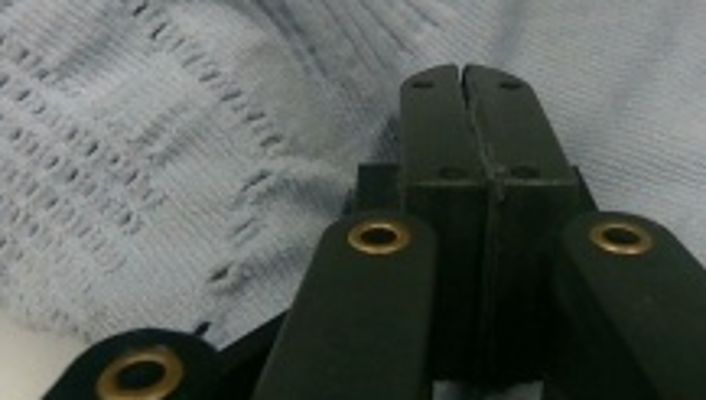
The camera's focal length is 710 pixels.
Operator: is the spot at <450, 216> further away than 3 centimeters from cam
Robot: Yes
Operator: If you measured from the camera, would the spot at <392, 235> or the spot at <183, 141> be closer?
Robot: The spot at <392, 235>
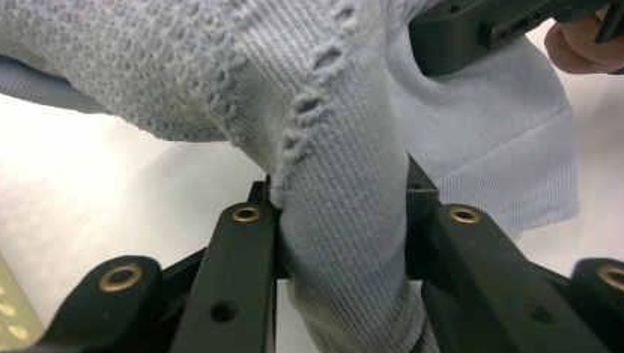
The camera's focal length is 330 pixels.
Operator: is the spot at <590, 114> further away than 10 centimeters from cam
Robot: Yes
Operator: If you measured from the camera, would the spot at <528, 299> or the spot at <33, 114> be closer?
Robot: The spot at <528, 299>
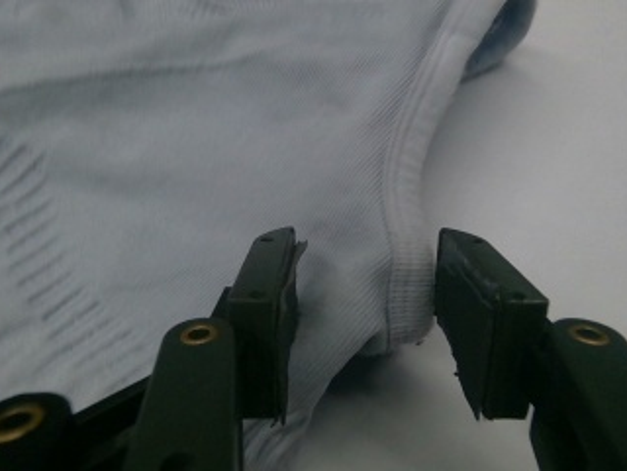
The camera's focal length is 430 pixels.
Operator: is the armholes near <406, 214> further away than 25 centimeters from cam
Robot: No
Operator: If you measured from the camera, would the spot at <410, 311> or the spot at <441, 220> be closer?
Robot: The spot at <410, 311>
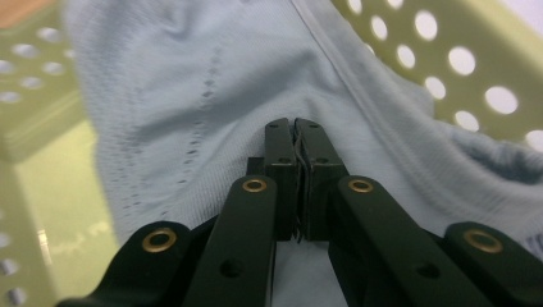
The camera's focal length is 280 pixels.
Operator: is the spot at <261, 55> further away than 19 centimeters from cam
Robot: No
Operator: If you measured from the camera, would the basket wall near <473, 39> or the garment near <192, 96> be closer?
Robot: The basket wall
